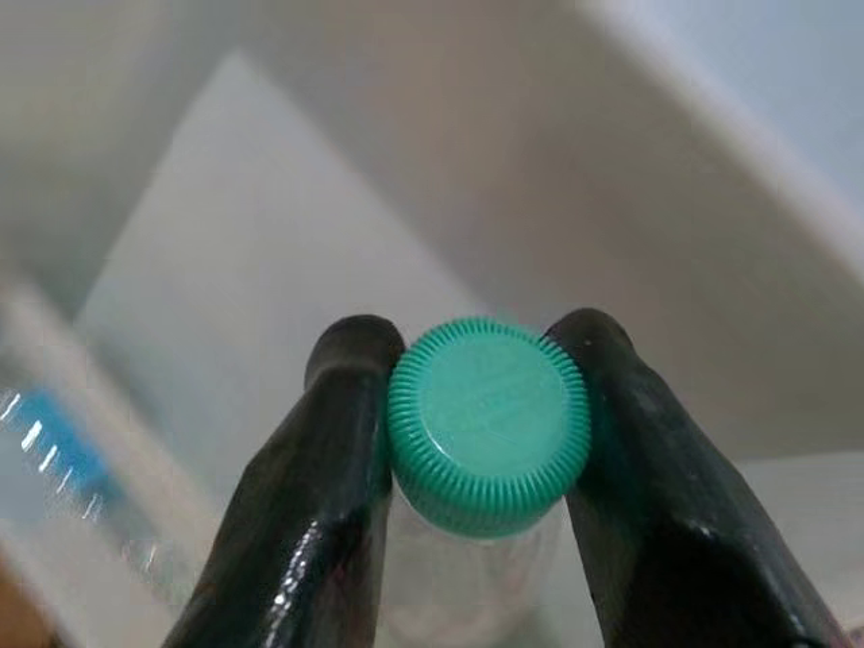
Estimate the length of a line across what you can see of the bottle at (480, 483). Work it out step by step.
Physical size ≈ 2.3 cm
Edge pixels: (398, 481), (570, 486)
Size in pixels = √((570 − 398)² + (486 − 481)²) = 172 px
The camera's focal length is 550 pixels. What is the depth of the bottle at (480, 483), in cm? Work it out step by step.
Distance from the camera = focal length × physical size / size in pixels = 550 × 2.3 / 172 = 7.4 cm
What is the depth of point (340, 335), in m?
0.086
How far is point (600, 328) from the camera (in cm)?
8.7
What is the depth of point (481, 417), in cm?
7.4
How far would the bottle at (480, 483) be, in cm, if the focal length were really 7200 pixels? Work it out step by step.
Distance from the camera = focal length × physical size / size in pixels = 7200 × 2.3 / 172 = 96.3 cm
